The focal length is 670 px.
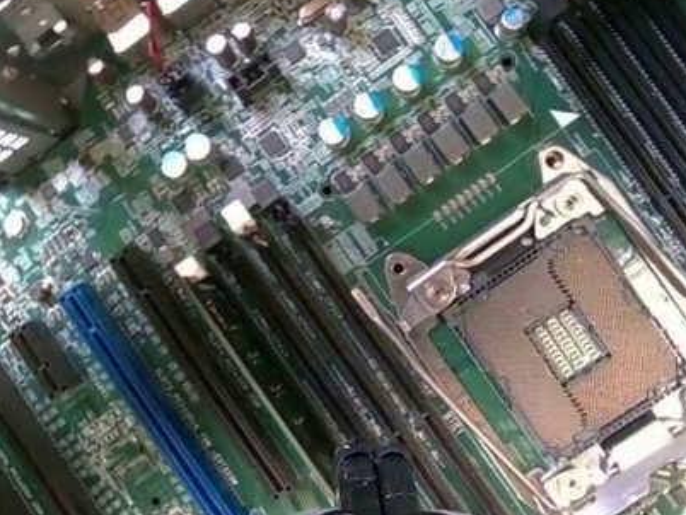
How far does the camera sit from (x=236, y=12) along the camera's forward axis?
0.211 metres

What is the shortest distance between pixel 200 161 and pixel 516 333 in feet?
0.356

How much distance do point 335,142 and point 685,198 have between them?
10.5 cm

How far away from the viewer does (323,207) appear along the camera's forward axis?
0.684 feet

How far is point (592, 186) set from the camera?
0.651 feet

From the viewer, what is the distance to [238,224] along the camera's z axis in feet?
0.625

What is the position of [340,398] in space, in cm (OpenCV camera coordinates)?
(-0.1, 4.3, 20.3)

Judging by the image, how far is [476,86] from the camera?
205mm

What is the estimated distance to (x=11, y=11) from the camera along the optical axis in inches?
7.04

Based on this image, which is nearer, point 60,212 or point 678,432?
point 678,432

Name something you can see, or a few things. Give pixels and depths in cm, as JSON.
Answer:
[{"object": "empty processor socket", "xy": [570, 336], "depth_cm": 20.2}]

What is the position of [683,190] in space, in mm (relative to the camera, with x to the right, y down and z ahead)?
(101, -20, 202)

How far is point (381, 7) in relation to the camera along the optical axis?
0.683ft

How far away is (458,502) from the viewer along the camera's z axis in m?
0.201

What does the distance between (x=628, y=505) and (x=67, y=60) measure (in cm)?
21.0

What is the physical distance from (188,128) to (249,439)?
0.098 meters
